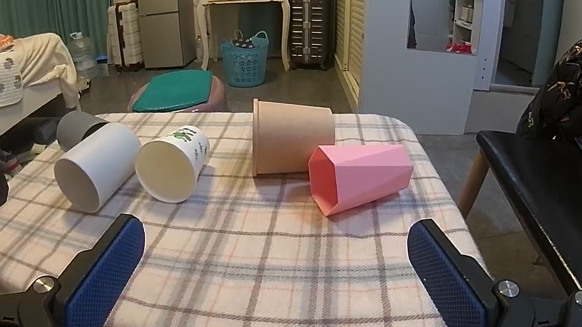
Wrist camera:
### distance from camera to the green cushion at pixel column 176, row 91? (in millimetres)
784 millimetres

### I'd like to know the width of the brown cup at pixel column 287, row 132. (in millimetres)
87 millimetres

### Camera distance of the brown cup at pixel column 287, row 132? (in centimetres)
32.8 centimetres

